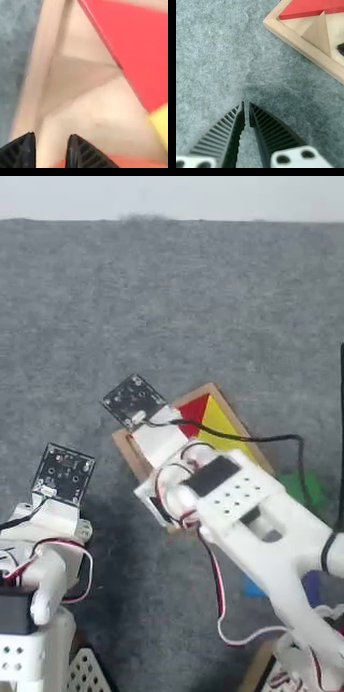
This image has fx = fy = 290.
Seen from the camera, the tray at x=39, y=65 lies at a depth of 14.3 centimeters.
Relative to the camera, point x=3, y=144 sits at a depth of 14.4 centimeters.
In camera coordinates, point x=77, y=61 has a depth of 14.8 centimeters.
